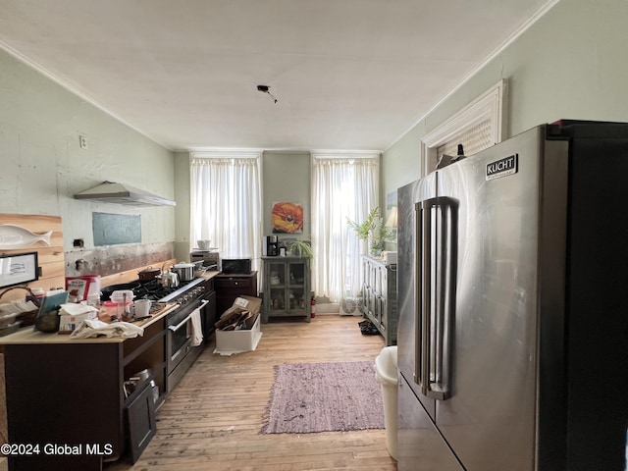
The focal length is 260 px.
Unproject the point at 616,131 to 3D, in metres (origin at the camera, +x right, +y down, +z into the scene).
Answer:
(0.80, -0.27, 0.69)

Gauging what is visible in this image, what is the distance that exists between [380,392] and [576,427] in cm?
187

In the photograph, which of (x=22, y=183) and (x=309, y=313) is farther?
(x=309, y=313)

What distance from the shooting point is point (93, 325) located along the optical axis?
5.23 feet

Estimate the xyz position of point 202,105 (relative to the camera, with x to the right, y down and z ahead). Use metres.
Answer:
(-1.11, -1.29, 2.62)

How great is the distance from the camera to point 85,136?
8.05 feet

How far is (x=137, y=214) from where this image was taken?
3.26 metres

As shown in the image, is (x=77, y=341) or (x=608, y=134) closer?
(x=608, y=134)

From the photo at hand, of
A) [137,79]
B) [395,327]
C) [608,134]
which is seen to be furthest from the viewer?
[395,327]

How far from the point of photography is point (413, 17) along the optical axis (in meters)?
1.51

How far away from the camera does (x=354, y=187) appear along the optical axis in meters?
4.32

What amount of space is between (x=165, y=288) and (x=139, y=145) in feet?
6.33

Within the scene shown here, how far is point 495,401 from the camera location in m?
0.82

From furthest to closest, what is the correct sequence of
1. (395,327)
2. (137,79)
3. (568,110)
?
(395,327) > (137,79) > (568,110)

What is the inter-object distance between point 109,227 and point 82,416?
6.04 ft

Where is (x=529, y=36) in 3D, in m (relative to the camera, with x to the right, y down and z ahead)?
(1.25, -1.15, 1.53)

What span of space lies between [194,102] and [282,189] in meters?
1.92

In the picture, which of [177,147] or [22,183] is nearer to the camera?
[22,183]

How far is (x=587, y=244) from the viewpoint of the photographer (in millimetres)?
691

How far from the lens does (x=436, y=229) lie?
3.51ft

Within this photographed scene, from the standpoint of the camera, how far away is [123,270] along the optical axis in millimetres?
2951

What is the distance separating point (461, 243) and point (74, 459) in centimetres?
242

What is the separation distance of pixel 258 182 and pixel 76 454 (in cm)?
346
